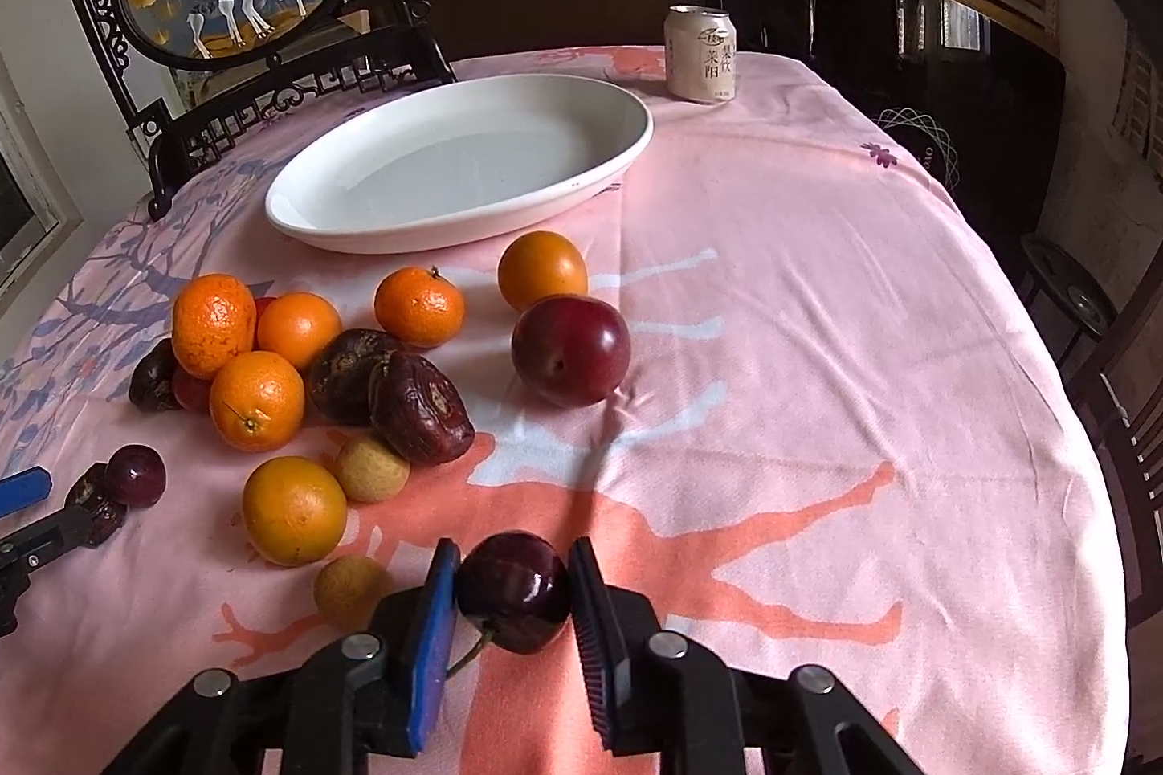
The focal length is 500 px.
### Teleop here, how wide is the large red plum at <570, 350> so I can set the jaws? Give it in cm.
4 cm.

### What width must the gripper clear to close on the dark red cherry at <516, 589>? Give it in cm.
3 cm.

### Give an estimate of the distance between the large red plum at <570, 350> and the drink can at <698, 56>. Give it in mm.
357 mm.

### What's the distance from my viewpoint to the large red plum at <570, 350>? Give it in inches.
6 in.

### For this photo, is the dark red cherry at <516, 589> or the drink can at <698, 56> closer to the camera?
The dark red cherry.

